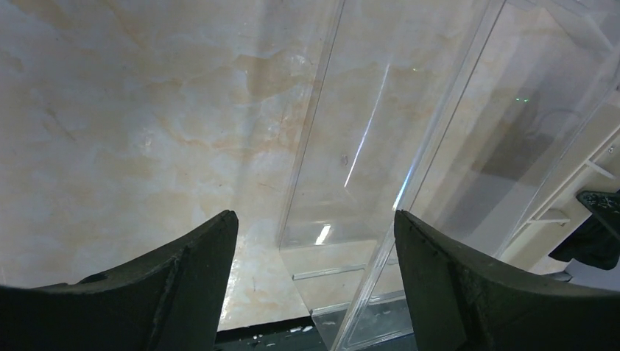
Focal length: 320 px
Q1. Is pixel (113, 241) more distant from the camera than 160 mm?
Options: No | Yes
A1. Yes

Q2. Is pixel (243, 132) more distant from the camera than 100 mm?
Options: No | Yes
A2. Yes

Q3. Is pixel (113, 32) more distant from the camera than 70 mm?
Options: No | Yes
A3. Yes

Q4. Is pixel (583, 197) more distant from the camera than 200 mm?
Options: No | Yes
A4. Yes

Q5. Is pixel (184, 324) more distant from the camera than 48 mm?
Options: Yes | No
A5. Yes

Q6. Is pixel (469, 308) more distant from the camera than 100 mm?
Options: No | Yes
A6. No

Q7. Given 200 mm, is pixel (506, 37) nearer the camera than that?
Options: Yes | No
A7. No

